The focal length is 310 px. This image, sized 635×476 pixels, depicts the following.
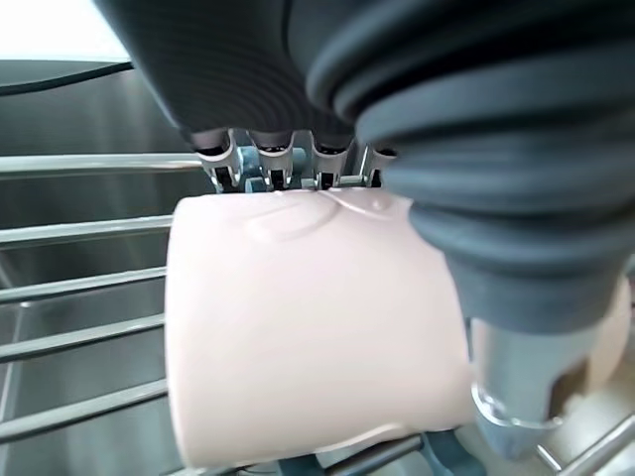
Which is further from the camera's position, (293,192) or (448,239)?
(293,192)

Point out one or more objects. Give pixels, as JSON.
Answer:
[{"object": "cup", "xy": [307, 327]}]

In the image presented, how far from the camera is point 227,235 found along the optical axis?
0.093 meters

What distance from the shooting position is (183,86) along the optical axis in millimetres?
73

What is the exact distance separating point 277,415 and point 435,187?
2.83 inches

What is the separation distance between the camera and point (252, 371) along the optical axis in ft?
0.276

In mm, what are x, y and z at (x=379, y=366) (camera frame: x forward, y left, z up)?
(88, -15, -31)

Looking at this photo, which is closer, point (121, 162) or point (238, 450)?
point (238, 450)

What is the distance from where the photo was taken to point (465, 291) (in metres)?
0.072

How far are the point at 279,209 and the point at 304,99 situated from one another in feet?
0.120

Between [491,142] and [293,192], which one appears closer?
[491,142]

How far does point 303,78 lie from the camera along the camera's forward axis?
0.070 meters

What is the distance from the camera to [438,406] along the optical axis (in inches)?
3.65

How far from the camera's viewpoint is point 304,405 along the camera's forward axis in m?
0.088

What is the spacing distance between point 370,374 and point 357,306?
19mm

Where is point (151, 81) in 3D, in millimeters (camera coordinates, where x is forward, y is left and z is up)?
(72, 40, 41)

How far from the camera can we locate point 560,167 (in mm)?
49

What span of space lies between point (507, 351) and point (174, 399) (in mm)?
84
